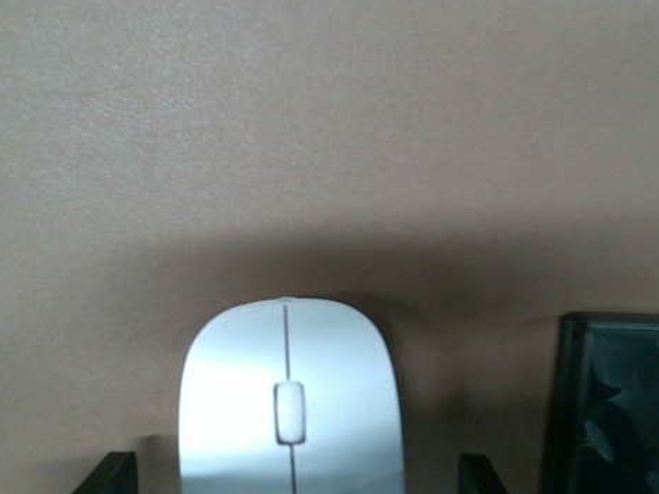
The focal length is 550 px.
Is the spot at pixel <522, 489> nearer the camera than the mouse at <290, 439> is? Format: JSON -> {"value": false}
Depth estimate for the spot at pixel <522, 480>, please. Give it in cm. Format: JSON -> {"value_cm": 16.6}
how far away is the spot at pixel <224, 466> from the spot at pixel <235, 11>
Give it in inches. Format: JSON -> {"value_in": 4.6}
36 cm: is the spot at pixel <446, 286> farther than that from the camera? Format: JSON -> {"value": false}
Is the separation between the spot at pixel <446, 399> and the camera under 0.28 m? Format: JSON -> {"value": true}
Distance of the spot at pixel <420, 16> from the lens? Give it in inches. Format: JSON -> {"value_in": 5.9}
